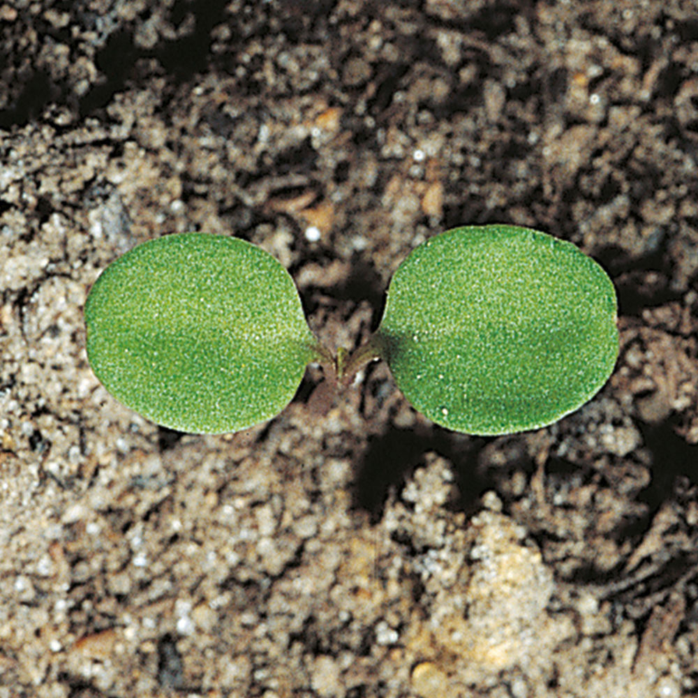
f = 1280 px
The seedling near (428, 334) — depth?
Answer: Looks like 3.8 centimeters.
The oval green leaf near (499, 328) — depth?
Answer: Looks like 3.7 centimeters.
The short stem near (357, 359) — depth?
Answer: Looks like 4.0 centimeters.
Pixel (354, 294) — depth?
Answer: Looks like 4.6 centimeters.
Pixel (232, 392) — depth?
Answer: Looks like 3.7 centimeters.
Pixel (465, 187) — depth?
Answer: Looks like 4.7 centimeters.
